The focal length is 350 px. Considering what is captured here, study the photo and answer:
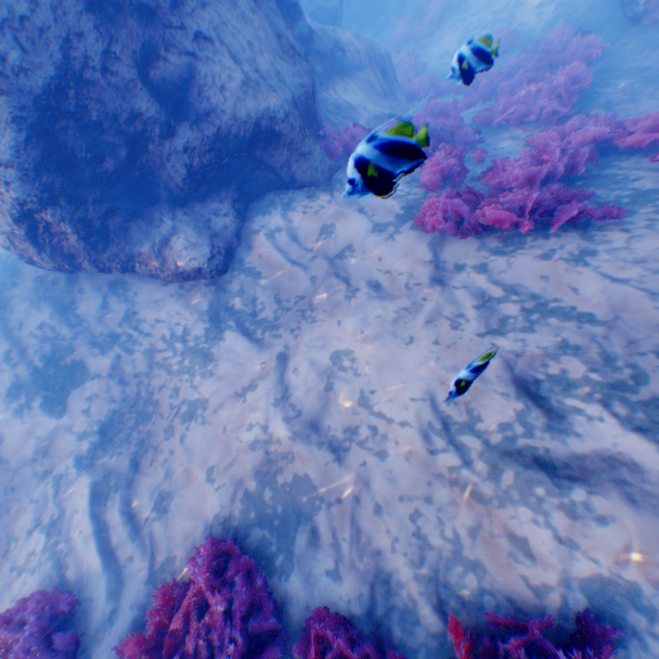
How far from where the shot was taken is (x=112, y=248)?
22.8 feet

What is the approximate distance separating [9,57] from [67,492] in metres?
6.54

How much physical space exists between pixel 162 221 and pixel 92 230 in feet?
3.96

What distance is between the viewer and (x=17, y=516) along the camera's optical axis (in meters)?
5.64

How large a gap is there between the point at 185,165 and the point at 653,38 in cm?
1194

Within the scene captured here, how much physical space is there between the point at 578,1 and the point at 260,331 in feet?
50.6

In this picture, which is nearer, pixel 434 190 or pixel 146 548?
pixel 146 548

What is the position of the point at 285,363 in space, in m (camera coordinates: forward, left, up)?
(5.37, 0.68, -0.53)

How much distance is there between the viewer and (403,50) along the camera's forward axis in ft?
50.3

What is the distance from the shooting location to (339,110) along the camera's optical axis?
908 cm

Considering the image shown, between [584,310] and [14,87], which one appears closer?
[584,310]

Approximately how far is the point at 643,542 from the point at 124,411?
702 centimetres

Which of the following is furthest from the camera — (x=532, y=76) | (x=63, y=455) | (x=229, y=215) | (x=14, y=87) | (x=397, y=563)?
(x=532, y=76)

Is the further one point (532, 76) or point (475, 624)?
point (532, 76)

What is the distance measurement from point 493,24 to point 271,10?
1112cm

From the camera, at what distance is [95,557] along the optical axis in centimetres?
475

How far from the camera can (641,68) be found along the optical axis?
27.0 feet

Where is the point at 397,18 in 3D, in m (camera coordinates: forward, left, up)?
(16.90, -3.34, 15.26)

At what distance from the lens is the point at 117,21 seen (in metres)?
5.47

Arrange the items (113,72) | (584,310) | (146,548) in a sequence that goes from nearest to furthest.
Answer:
(584,310) < (146,548) < (113,72)

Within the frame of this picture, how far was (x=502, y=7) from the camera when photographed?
532 inches

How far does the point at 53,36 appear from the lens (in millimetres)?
5141

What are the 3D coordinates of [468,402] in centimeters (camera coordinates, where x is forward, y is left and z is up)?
(395, -159, -83)
